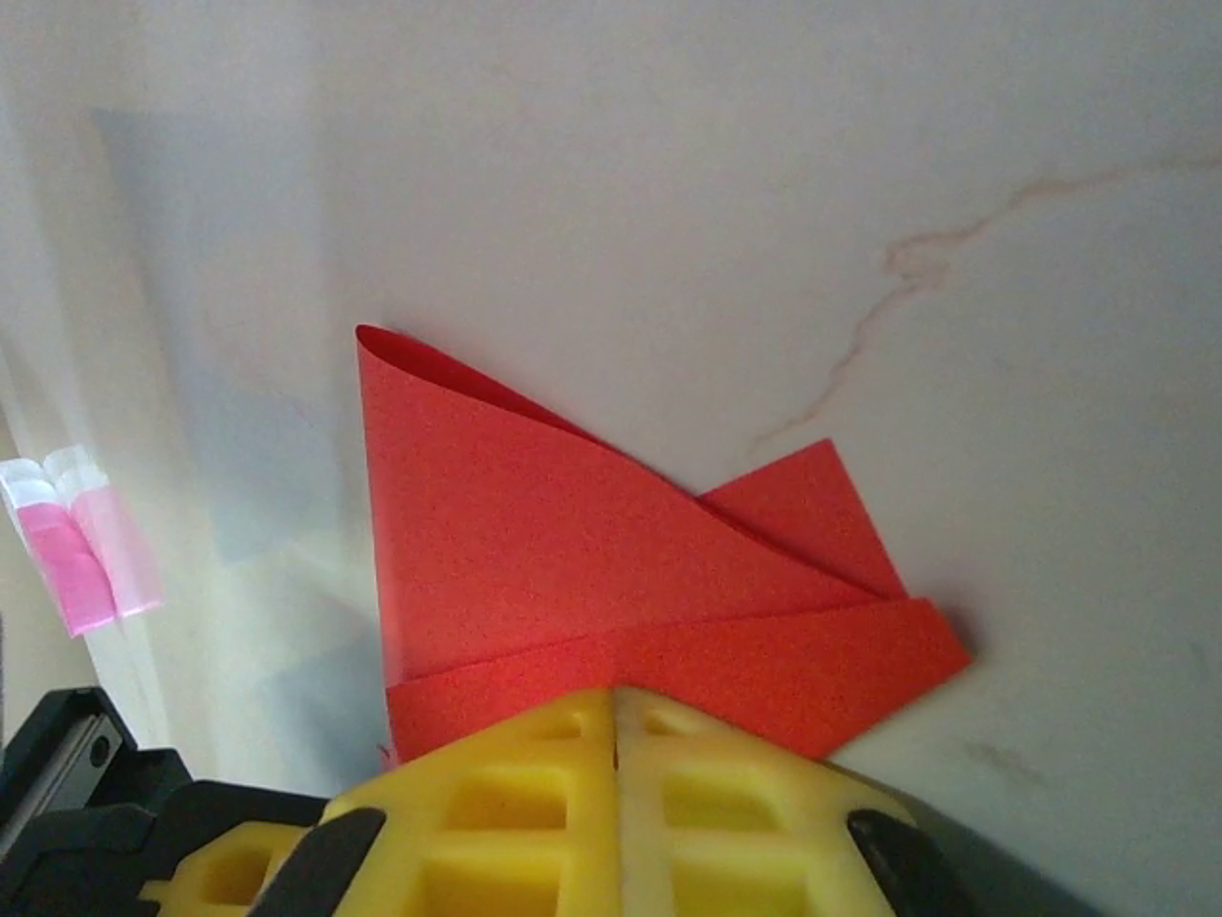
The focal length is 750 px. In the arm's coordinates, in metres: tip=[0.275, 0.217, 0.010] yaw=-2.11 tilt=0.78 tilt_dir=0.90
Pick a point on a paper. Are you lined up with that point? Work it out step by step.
Paper: at (573, 554)
Going straight down, the gripper lands at: (626, 721)
Error right in the image ≈ -0.005 m
Error up in the image ≈ 0.024 m
Image right, in the arm's axes = (cos(yaw), sin(yaw)) = (cos(-2.11), sin(-2.11)) = (-0.513, -0.858)
Image up, in the arm's axes = (-sin(yaw), cos(yaw)) = (0.858, -0.513)
Move = error right × image right + error up × image up = -0.005 × (-0.513, -0.858) + 0.024 × (0.858, -0.513) = (0.023, -0.008) m
Target = tip + move = (0.275, 0.217) + (0.023, -0.008) = (0.298, 0.209) m
Distance to move = √(0.023² + (-0.008)²) = 0.024 m
Lined up (within 0.02 m)? 0.024 ≥ 0.02, so no
